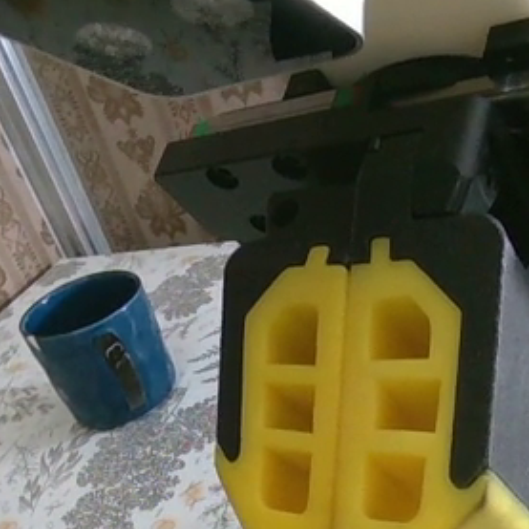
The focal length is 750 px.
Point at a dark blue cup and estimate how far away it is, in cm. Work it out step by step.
Position in the image: (92, 333)
Endpoints: (49, 376), (156, 323)
Size in pixels = sqrt((156 - 49)^2 + (376 - 323)^2) = 119 px
True size: about 8.2 cm
Distance = focal length * true size / size in pixels = 750 * 8.2 / 119 = 51.7 cm
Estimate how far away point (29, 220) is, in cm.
84.0
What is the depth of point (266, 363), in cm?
12.5
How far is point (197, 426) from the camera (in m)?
0.513
